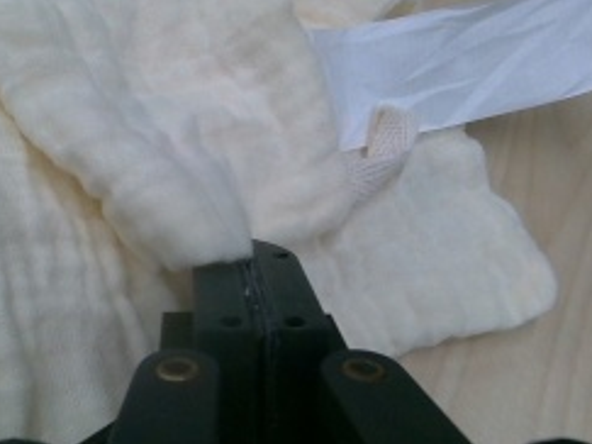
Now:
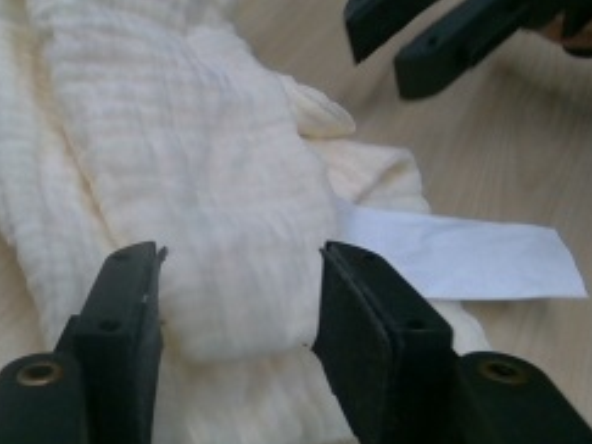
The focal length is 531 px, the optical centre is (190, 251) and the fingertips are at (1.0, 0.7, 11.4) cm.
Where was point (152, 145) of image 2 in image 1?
[59, 7]
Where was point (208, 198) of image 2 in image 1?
[140, 81]
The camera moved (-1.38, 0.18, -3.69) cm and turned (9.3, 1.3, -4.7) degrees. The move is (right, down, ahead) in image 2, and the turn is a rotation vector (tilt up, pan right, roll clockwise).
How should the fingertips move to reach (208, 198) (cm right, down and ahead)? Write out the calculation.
In image 1: (140, 81)
Lens distortion: small
Corrected for the turn = (140, 81) rotated by (-9.3, -1.3, 4.7) degrees = (140, 168)
Parallax in x = 140 - 208 = -68 px
Pixels from centre = 140 - 190 = -50 px
Depth = (focal length * move right - pixels from centre * move ahead) / parallax = (531 * (-1.38) - (-50) * (-3.69)) / (-68) = (-732.78 - 184.5) / (-68) = -917.28 / (-68) = 13.5 cm
Right of the camera = (x - centre x) * depth / focal length = (208 - 190) * 13.5 / 531 = 0.5 cm
Down from the camera = (y - centre y) * depth / focal length = (198 - 251) * 13.5 / 531 = -1.3 cm
Offset = (right, down, depth) - fingertips = (0.5, -1.3, 13.5) - (1.0, 0.7, 11.4) = (-0.5, -2.0, 2.1) cm
Between the fingers? no
